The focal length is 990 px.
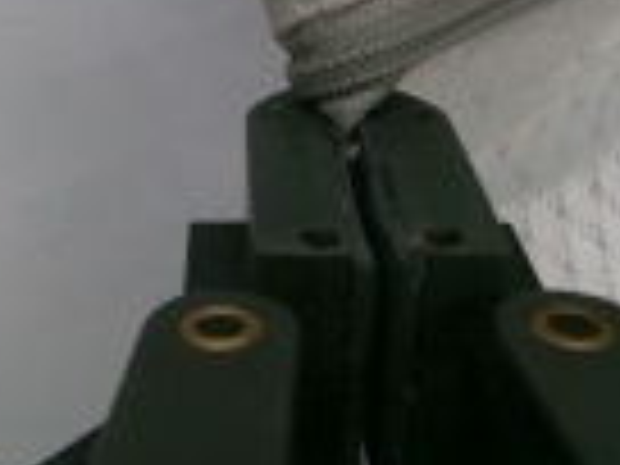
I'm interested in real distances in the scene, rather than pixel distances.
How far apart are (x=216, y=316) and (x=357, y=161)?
1.06 inches

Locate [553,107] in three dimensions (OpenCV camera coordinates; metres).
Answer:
(0.031, -0.016, 0.127)

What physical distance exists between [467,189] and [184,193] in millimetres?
76

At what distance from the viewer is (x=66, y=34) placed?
0.544 feet

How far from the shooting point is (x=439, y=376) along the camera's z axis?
0.08 metres

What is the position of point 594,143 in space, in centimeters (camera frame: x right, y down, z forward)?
(3.8, -1.2, 13.4)

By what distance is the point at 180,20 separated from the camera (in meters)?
0.17

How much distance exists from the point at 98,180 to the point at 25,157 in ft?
0.04

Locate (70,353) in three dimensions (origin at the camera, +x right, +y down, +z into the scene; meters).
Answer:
(-0.033, 0.016, 0.137)

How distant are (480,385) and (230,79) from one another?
101mm

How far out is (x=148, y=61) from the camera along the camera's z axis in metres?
0.17

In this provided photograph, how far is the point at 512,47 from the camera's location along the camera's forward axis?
11.6cm

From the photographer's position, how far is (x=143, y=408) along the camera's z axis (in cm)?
6.3

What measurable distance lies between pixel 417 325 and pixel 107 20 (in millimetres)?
110

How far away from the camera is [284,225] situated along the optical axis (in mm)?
79

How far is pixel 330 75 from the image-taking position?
0.311ft

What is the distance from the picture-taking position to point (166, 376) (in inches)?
2.60

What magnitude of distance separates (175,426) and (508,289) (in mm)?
29
